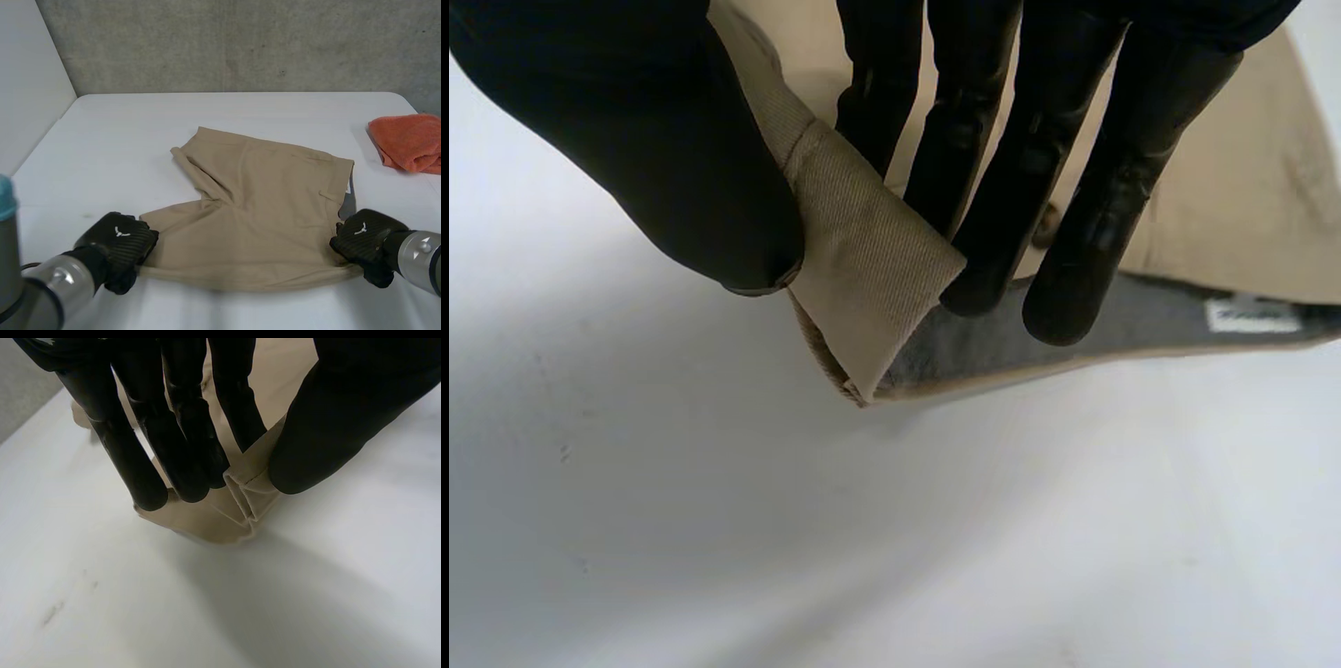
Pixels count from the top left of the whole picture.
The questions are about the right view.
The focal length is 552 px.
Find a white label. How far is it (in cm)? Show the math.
Location: (1251, 316)
Endpoints: (1254, 297), (1254, 333)
Size in the image = 333 - 297 = 36 px
True size: about 2.0 cm
Distance = focal length * true size / size in the image = 552 * 2.0 / 36 = 30.7 cm
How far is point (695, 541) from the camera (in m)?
0.177
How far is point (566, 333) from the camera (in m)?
0.179
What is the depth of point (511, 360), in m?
0.172
